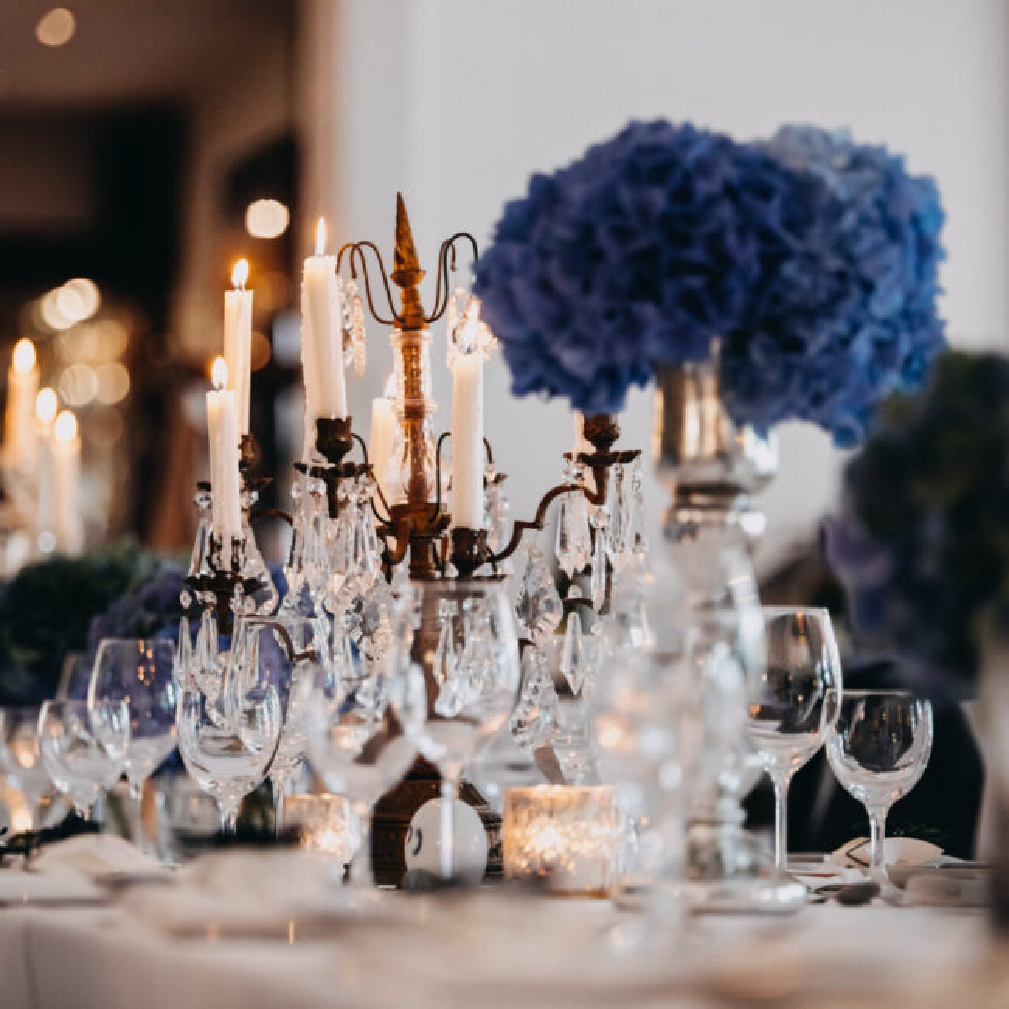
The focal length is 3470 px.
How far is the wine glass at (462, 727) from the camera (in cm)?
227.6
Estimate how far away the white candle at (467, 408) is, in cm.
248.8
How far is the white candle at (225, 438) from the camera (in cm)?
254.8
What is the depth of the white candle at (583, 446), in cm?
261.3
